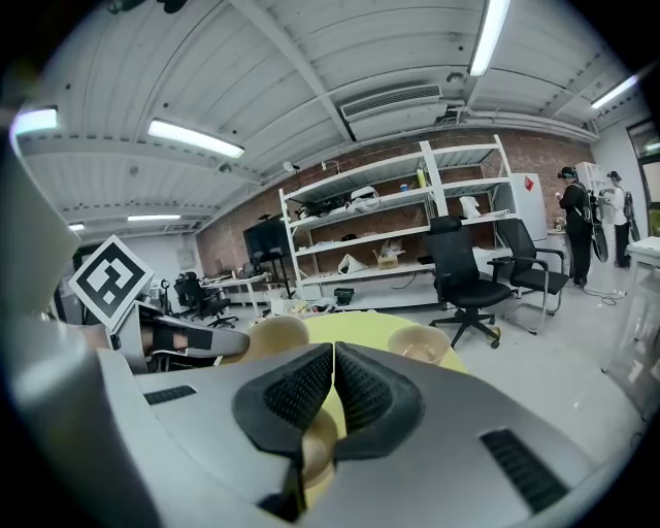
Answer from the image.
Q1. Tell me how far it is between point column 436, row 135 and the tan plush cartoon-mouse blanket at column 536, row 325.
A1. I can't find the tan plush cartoon-mouse blanket in this picture.

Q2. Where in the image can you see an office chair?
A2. column 464, row 267

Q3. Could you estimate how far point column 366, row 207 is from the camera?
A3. 1.78 m

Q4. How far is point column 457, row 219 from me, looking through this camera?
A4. 1.39 m

